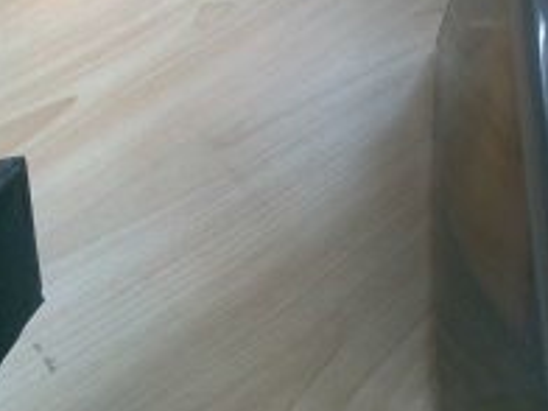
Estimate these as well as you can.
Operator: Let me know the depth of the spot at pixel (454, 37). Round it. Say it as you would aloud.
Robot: ten inches
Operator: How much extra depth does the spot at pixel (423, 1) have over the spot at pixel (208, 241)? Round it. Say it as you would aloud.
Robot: two inches
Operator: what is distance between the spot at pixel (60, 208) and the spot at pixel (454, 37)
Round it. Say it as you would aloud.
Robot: seven inches
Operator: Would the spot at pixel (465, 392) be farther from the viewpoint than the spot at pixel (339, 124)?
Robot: no
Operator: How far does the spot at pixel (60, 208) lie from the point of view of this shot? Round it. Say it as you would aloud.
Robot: nine inches
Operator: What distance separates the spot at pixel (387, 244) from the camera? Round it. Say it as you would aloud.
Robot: nine inches
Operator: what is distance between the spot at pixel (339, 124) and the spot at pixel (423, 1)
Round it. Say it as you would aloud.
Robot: three inches
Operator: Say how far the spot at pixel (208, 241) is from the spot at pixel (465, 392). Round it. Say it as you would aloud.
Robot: four inches
